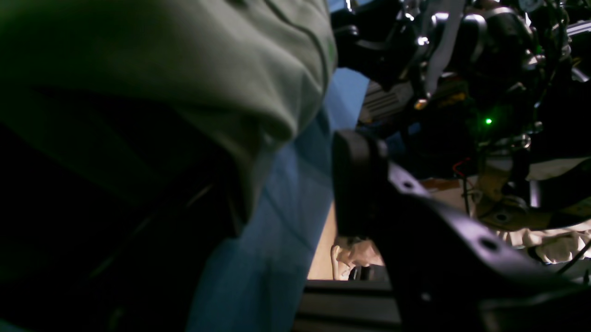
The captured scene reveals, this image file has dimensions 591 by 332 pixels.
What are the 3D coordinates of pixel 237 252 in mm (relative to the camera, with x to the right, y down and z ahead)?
(-37, 49, 147)

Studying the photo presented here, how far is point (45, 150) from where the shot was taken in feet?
0.25

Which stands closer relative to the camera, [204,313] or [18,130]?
[18,130]

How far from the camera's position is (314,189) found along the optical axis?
0.757 feet

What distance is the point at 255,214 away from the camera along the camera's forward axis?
164 millimetres

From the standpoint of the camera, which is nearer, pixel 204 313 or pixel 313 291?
pixel 204 313

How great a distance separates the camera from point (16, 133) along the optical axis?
0.255ft

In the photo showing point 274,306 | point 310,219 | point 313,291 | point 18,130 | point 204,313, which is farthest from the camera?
point 313,291

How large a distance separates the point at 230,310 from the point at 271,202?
71mm

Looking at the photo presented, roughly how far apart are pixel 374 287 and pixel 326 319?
0.06 metres

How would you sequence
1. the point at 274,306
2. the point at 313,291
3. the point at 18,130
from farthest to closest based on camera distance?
the point at 313,291 → the point at 274,306 → the point at 18,130

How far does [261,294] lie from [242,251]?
0.105 feet

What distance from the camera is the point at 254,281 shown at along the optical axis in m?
0.15

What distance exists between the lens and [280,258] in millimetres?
178

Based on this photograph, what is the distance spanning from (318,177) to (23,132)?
195mm

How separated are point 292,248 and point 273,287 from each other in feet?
0.11

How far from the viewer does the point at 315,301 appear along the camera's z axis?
0.913 feet

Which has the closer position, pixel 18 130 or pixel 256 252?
pixel 18 130

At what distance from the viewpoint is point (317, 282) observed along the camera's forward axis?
0.30 m

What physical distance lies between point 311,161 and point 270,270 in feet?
0.34

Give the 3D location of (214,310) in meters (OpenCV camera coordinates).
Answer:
(-0.044, 0.073, 0.128)

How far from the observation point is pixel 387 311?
0.24 metres

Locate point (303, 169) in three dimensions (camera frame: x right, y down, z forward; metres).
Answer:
(0.003, 0.001, 0.221)
